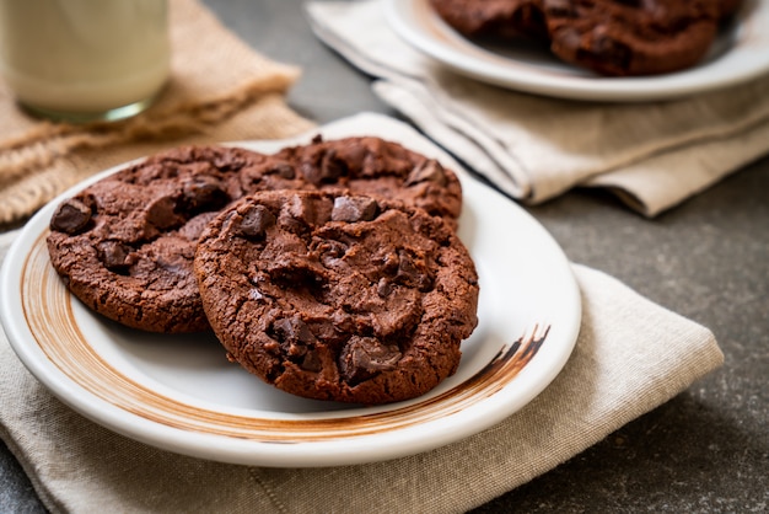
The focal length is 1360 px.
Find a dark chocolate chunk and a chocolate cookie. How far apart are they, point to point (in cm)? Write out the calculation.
Dark chocolate chunk: at (366, 358), depth: about 37.6 cm
Chocolate cookie: at (337, 294), depth: about 39.2 cm
Difference across the image: about 1.9 cm
Depth difference = 39.2 - 37.6 = 1.6 cm
Straight-line distance = sqrt(difference across the image^2 + depth difference^2) = sqrt(1.9^2 + 1.6^2) = 2.5 cm
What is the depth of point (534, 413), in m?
0.41
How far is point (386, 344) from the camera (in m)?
0.38
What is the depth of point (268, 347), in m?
0.38
